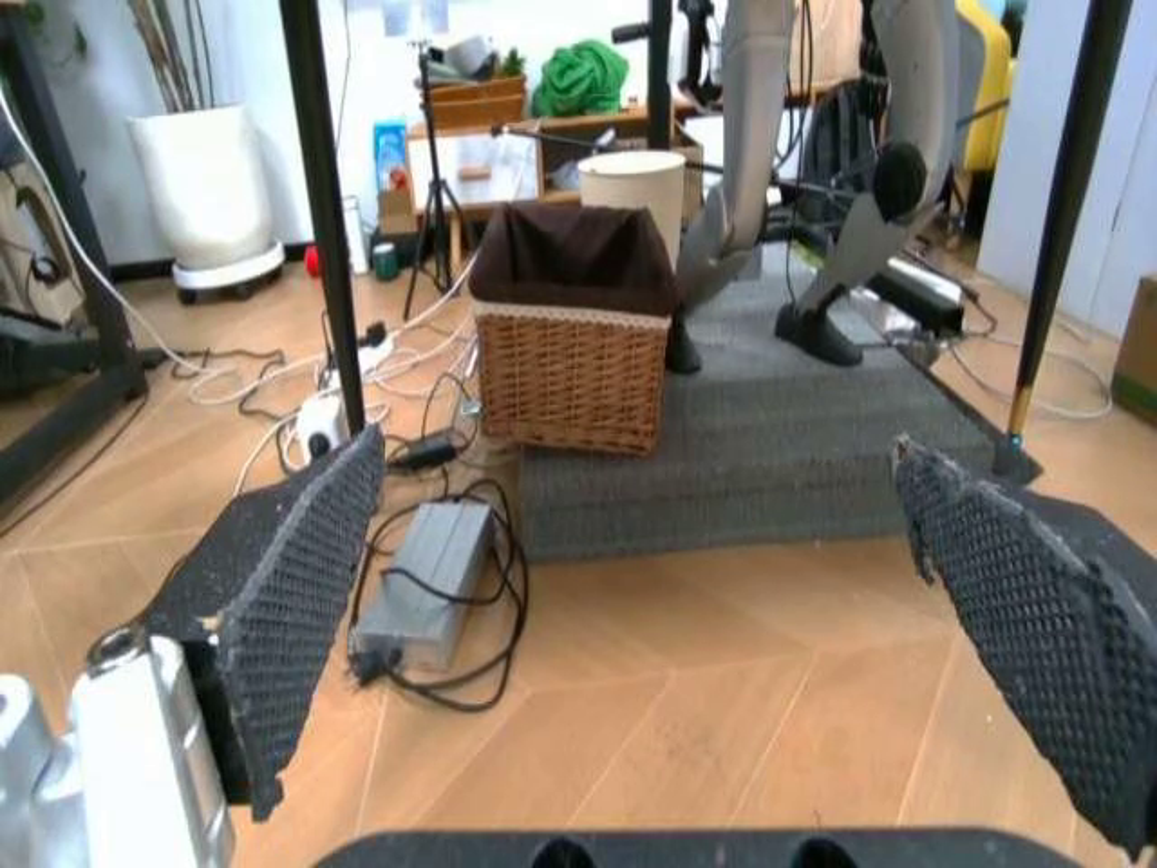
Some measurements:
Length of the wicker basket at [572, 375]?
Around 0.284 m
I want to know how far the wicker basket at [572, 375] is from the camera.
Around 0.939 m
